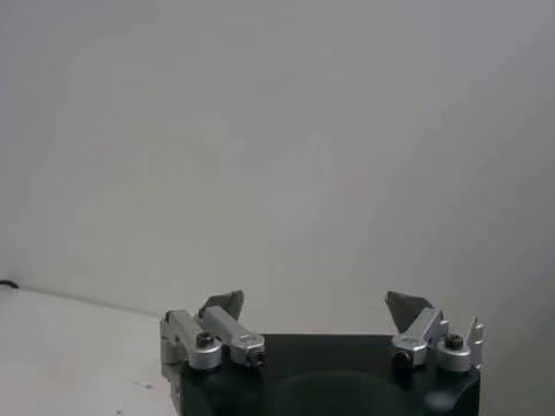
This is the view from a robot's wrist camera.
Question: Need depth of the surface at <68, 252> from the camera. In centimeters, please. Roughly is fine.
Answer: 57 centimeters

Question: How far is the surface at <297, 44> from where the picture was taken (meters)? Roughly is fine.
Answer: 0.49 meters

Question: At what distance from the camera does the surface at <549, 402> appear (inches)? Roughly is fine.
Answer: 20 inches

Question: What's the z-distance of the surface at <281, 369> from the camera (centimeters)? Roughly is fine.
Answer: 14 centimeters

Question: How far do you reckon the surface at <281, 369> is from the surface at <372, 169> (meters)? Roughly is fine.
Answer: 0.40 meters

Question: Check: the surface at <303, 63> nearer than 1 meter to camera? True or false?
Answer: true

